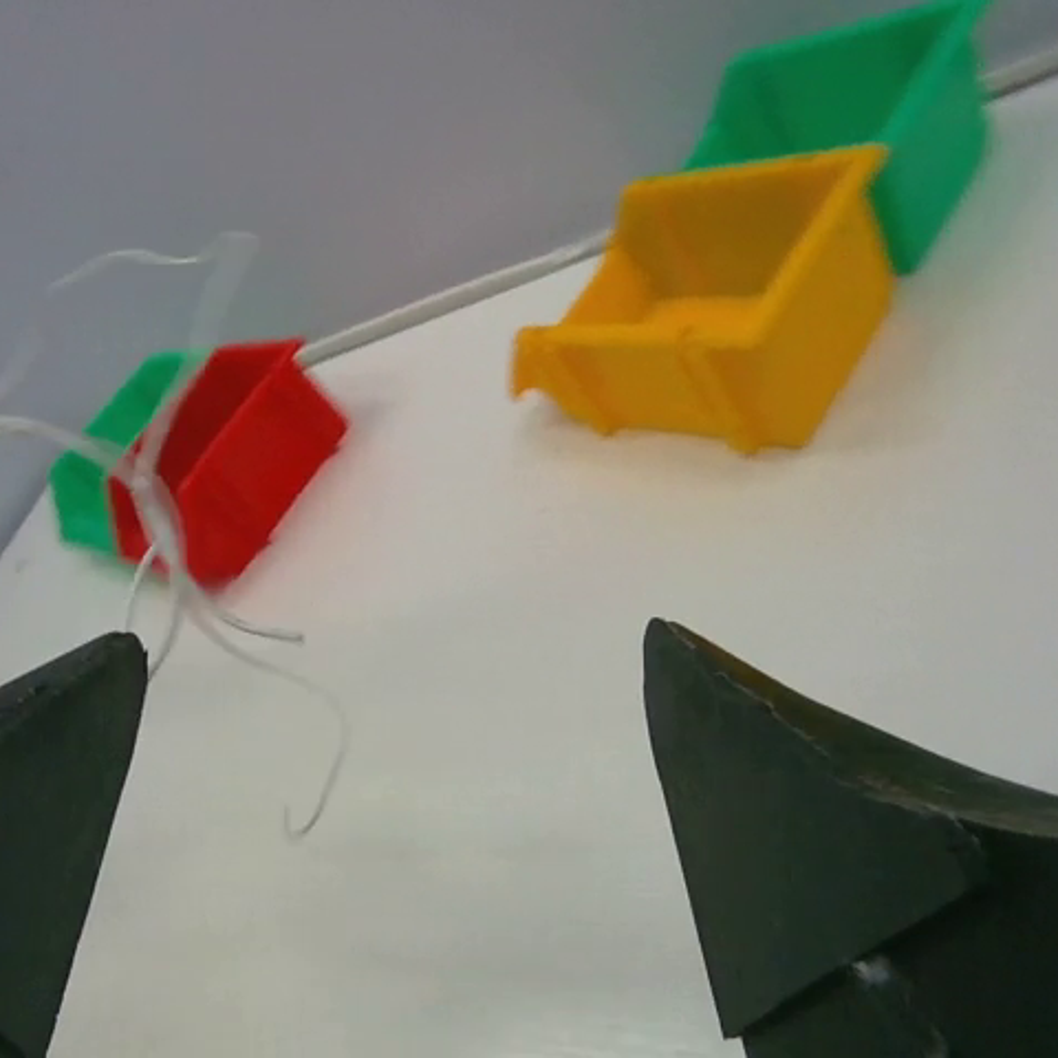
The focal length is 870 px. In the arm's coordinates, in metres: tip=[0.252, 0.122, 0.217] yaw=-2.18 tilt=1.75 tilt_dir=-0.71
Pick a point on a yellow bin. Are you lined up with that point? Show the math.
Yellow bin: at (752, 325)
Spot straight below the gripper: (763, 1051)
Error right in the image ≈ 0.096 m
Error up in the image ≈ 0.230 m
Image right, in the arm's axes = (cos(yaw), sin(yaw)) = (cos(-2.18), sin(-2.18)) = (-0.572, -0.820)
Image up, in the arm's axes = (-sin(yaw), cos(yaw)) = (0.820, -0.572)
Move = error right * image right + error up * image up = 0.096 * (-0.572, -0.820) + 0.230 * (0.820, -0.572) = (0.134, -0.210) m
New position = tip + move = (0.252, 0.122) + (0.134, -0.210) = (0.386, -0.088) m
Length of the move = sqrt(0.134^2 + (-0.210)^2) = 0.249 m
Lined up (within 0.02 m)? 0.249 >= 0.02, so no
